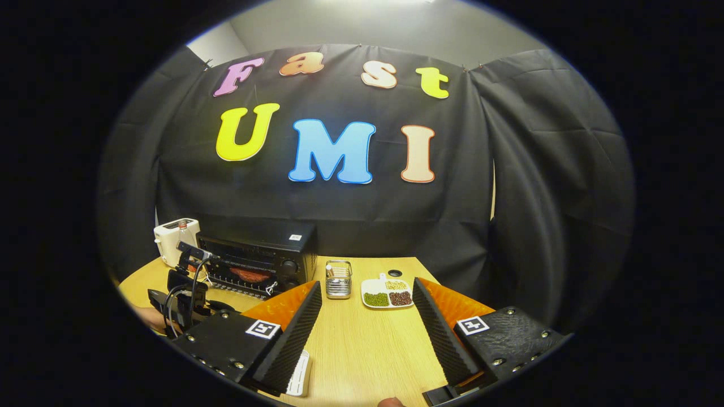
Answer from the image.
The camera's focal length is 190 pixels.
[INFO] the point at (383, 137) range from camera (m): 0.712
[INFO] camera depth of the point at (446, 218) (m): 0.777
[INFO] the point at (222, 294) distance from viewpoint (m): 0.336
